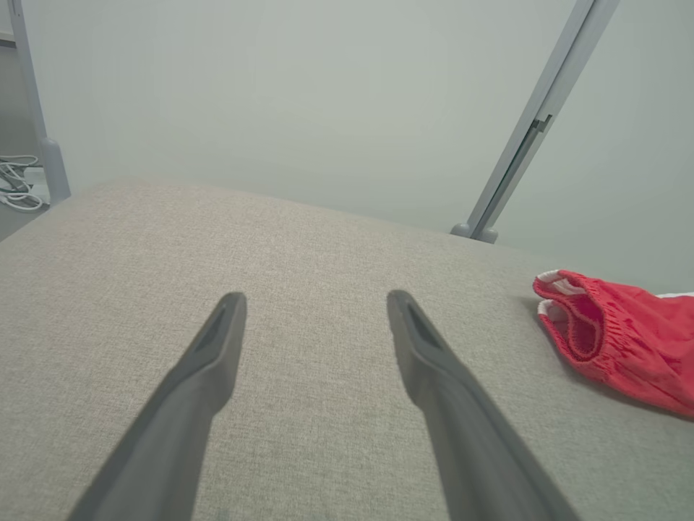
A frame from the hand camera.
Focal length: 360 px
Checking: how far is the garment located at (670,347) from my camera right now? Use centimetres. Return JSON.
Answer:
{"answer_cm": 27.8}
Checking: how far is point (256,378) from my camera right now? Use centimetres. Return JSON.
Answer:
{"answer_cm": 23.1}
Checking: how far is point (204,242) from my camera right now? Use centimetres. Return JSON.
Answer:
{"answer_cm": 33.8}
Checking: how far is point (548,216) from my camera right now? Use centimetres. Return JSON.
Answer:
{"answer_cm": 84.4}
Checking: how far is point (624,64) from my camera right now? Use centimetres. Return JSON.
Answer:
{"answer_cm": 64.8}
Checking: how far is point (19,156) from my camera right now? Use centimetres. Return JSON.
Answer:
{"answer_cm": 112.6}
